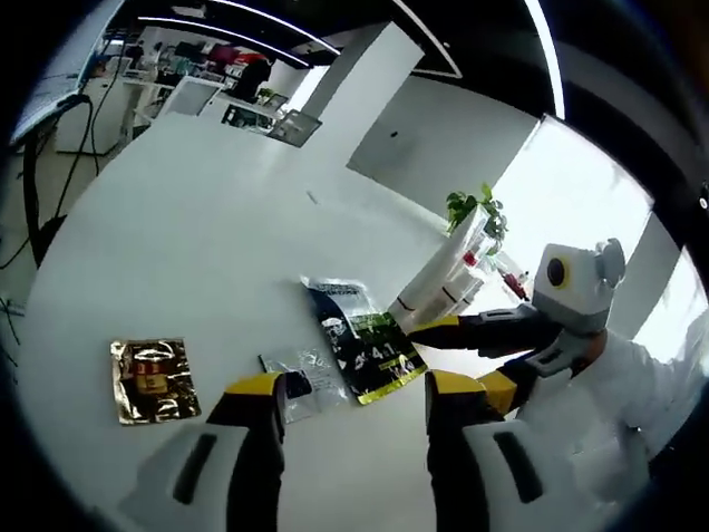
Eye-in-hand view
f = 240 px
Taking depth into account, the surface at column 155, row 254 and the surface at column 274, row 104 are 384.7 centimeters apart.
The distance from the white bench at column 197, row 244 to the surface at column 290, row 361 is 16.3 centimeters.
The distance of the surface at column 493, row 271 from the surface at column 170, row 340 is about 153.7 centimeters.
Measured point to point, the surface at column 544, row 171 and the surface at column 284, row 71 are 587.9 centimeters apart.
